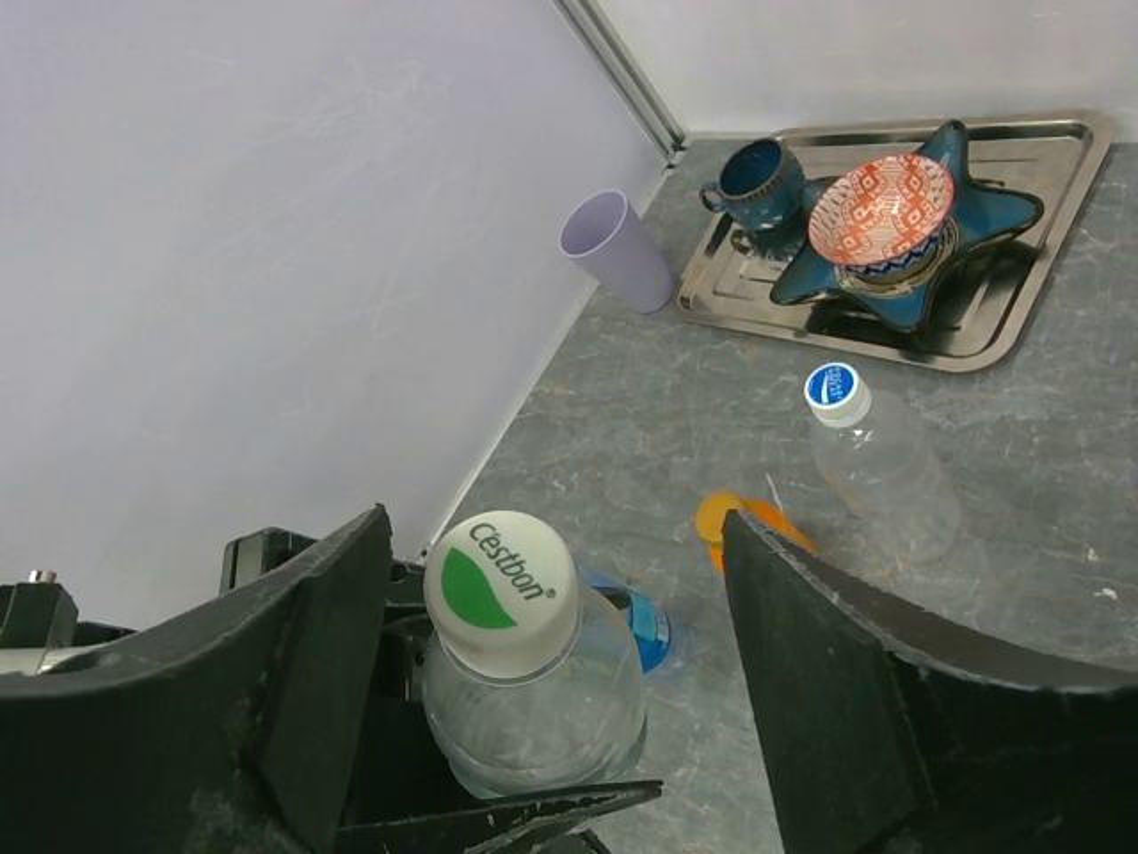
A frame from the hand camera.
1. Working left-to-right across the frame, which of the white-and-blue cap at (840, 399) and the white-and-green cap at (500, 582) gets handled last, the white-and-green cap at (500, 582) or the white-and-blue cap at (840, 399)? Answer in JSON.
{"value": "the white-and-blue cap"}
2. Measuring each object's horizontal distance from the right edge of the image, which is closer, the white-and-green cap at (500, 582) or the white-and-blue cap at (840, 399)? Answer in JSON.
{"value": "the white-and-blue cap"}
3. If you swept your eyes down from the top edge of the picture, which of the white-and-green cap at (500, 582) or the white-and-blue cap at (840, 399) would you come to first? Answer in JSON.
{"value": "the white-and-blue cap"}
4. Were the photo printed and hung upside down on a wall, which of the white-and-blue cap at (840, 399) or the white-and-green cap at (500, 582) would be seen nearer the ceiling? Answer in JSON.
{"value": "the white-and-green cap"}
